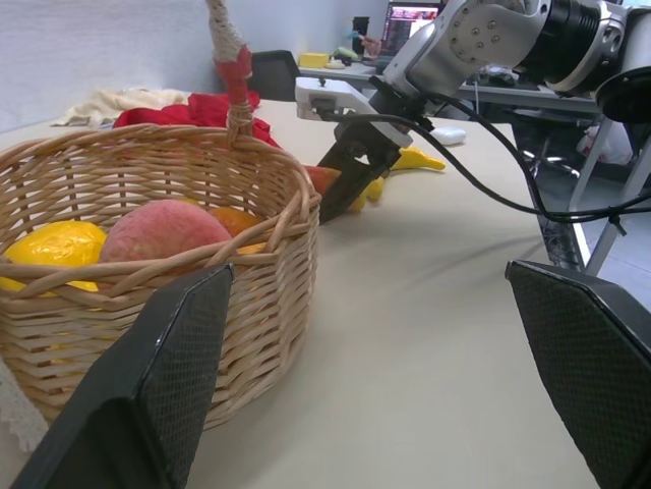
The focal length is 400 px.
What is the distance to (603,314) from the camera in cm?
6.8

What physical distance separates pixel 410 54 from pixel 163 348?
34.6 centimetres

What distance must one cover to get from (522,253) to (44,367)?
383 mm

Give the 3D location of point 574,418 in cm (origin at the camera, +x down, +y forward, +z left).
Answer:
(3.2, 7.5, -4.7)

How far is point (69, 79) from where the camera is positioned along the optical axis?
75.9cm

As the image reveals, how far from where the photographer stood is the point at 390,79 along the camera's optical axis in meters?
0.351

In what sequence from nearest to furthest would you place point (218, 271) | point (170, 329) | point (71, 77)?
point (170, 329), point (218, 271), point (71, 77)

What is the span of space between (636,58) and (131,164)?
1.286 ft

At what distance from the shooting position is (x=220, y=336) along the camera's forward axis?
3.60 inches

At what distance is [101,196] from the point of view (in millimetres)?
306

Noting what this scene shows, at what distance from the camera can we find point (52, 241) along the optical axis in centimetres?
24.0

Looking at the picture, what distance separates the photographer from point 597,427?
0.068 m

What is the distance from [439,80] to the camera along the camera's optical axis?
34.1 cm

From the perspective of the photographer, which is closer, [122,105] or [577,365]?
[577,365]

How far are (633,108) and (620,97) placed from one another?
1.5 centimetres

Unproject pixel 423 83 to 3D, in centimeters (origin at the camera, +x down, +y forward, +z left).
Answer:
(-13.9, 34.2, -8.3)

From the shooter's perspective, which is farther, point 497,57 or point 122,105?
point 122,105
